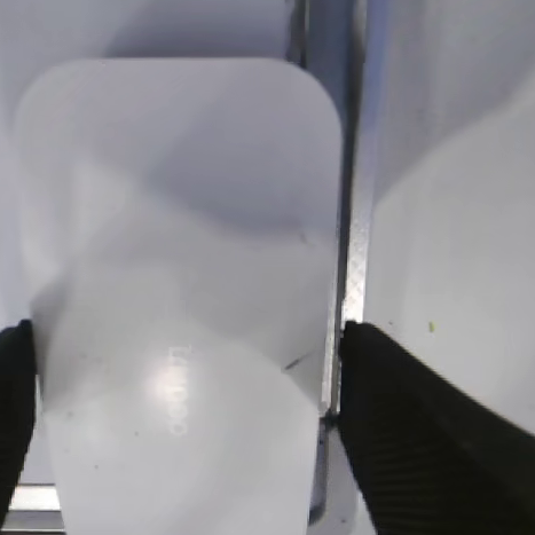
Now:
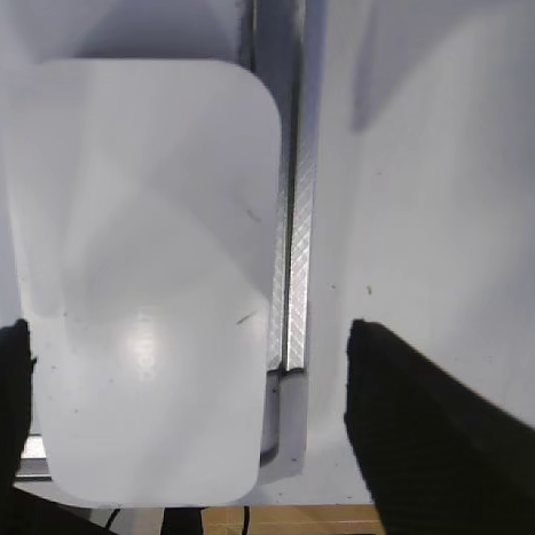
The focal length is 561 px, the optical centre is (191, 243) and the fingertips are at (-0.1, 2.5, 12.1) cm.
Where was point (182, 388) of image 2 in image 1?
[219, 443]
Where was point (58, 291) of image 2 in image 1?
[75, 324]
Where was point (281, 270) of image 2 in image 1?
[331, 305]
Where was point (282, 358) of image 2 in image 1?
[331, 404]
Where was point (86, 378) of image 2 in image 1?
[108, 428]
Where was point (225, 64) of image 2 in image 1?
[272, 66]
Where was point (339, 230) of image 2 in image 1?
[399, 259]
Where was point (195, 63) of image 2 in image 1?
[238, 65]
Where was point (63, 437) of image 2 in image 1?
[81, 494]
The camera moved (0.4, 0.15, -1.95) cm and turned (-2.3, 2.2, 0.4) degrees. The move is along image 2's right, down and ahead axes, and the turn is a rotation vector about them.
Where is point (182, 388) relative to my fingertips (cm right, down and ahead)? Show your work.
Same point in image 1: (219, 443)
Lens distortion: small
Corrected for the turn = (219, 443) rotated by (2.3, -2.2, -0.4) degrees = (199, 418)
Shift in y = 418 - 388 = 30 px
Pixels from centre = 418 - 243 = 175 px
Depth = (focal length × move down - pixels from centre × move ahead) / shift = (561 × 0.15 - 175 × (-1.95)) / 30 = (84.15 - (-341.25)) / 30 = 425.4 / 30 = 14.2 cm
Right of the camera = (x - centre x) × depth / focal length = (182 - 191) × 14.2 / 561 = -0.2 cm
Down from the camera = (y - centre y) × depth / focal length = (388 - 243) × 14.2 / 561 = 3.7 cm
Offset = (right, down, depth) - fingertips = (-0.2, 3.7, 14.2) - (-0.1, 2.5, 12.1) = (-0.1, 1.2, 2.1) cm
Between the fingers? no
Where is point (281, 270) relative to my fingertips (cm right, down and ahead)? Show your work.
Same point in image 1: (331, 305)
Lens distortion: small
Corrected for the turn = (331, 305) rotated by (2.3, -2.2, -0.4) degrees = (308, 281)
Shift in x = 308 - 281 = 27 px
Pixels from centre = 308 - 191 = 117 px
Depth = (focal length × move right - pixels from centre × move ahead) / shift = (561 × 0.4 - 117 × (-1.95)) / 27 = (224.4 - (-228.15)) / 27 = 452.55 / 27 = 16.8 cm
Right of the camera = (x - centre x) × depth / focal length = (281 - 191) × 16.8 / 561 = 2.7 cm
Down from the camera = (y - centre y) × depth / focal length = (270 - 243) × 16.8 / 561 = 0.8 cm
Offset = (right, down, depth) - fingertips = (2.7, 0.8, 16.8) - (-0.1, 2.5, 12.1) = (2.8, -1.7, 4.7) cm
Between the fingers? no
